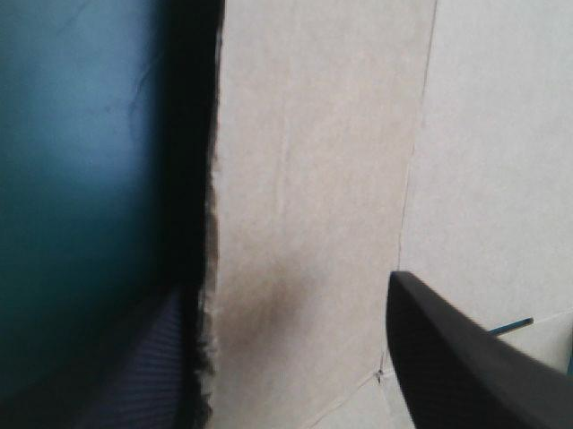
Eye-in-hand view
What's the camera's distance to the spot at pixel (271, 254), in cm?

around 12.2 cm

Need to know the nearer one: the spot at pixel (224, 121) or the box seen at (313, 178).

the spot at pixel (224, 121)

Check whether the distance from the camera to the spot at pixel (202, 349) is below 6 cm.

no

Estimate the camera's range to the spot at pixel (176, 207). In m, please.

around 0.126 m

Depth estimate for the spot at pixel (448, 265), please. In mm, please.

around 205 mm

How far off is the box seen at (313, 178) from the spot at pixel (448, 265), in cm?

around 10.4 cm

